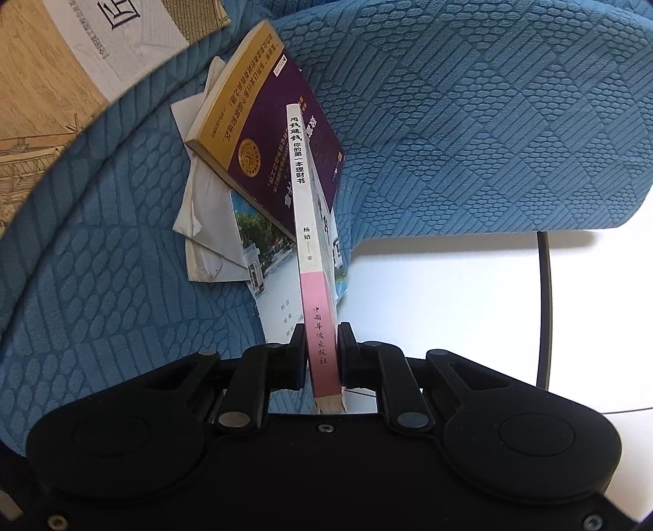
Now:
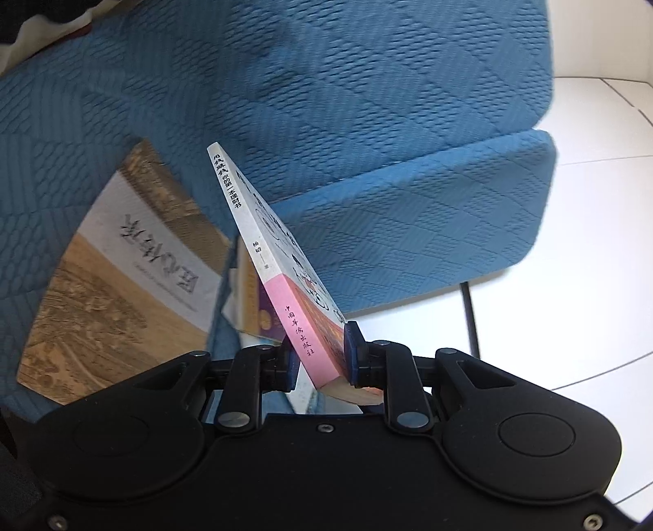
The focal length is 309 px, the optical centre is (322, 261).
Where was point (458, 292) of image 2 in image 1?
[535, 251]
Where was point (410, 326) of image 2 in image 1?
[468, 281]
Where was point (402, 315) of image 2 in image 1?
[459, 264]
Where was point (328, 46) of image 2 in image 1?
out of view
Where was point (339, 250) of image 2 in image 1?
[403, 110]
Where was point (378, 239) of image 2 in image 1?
[467, 103]
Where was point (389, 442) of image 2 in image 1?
on the gripper
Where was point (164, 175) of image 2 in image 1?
out of view
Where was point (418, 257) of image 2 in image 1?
[512, 161]
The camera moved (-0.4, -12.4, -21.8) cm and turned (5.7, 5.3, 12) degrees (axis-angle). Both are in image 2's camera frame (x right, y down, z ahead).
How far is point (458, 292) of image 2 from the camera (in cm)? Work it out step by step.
In image 1: (535, 251)
Lens distortion: too large to triangulate
Estimated depth ≈ 71.8 cm
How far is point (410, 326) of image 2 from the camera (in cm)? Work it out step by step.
In image 1: (468, 281)
Lens distortion: too large to triangulate
Estimated depth ≈ 72.8 cm
